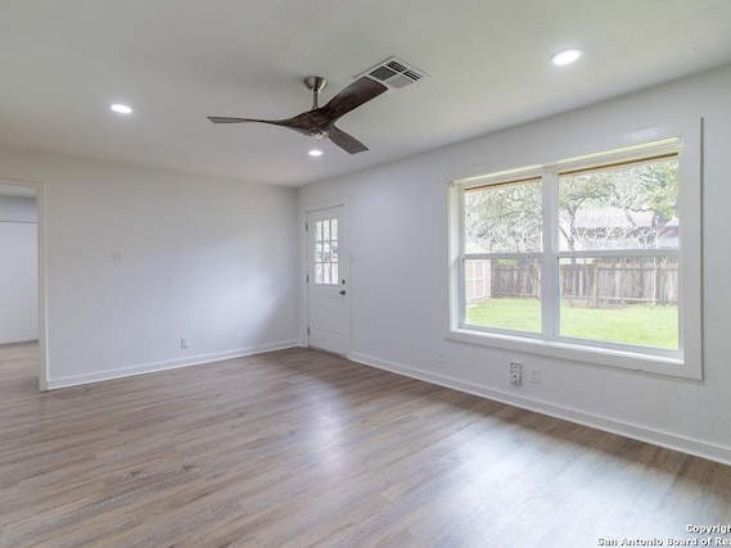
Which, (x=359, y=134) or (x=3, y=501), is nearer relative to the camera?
(x=3, y=501)

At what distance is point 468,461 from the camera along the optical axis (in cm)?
242

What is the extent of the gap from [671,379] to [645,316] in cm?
47

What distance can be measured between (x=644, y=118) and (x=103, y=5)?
331 cm

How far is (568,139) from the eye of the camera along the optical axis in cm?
301

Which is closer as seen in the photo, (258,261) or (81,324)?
(81,324)

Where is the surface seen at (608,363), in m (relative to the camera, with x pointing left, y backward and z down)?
(-1.83, -2.84, 0.68)

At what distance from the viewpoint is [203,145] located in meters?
3.68

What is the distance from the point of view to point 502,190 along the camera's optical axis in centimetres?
364

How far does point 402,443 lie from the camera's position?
8.74 feet

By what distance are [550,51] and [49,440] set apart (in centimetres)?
425

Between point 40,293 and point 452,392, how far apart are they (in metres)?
4.37

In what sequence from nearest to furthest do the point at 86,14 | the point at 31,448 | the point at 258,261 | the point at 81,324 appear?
the point at 86,14
the point at 31,448
the point at 81,324
the point at 258,261

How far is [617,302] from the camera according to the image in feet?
9.68

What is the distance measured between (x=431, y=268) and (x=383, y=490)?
2.40m

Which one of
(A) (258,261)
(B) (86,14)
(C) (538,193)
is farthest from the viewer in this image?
(A) (258,261)

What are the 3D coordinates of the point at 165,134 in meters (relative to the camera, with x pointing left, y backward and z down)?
(1.81, -3.35, -1.27)

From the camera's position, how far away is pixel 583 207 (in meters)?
3.10

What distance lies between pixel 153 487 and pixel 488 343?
2848 mm

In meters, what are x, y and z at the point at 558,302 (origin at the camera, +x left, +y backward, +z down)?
(-1.66, -3.24, 0.24)

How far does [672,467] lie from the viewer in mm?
2327

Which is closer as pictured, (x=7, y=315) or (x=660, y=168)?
(x=660, y=168)

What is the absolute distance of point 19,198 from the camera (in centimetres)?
626
